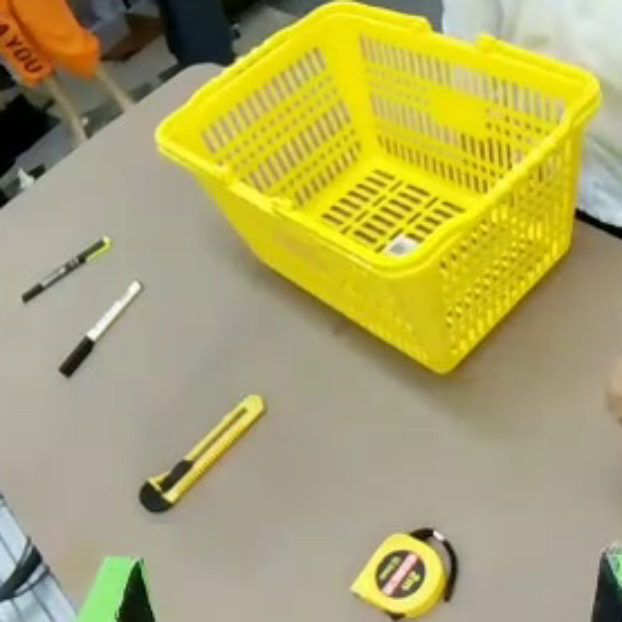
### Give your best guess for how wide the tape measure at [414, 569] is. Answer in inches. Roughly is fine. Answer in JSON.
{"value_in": 3}

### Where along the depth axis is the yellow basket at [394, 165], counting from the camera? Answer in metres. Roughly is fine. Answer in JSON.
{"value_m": 0.90}

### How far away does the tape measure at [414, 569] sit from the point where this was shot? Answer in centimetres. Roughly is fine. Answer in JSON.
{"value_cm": 59}

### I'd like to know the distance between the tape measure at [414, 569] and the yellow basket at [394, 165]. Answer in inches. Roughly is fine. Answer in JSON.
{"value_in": 19}

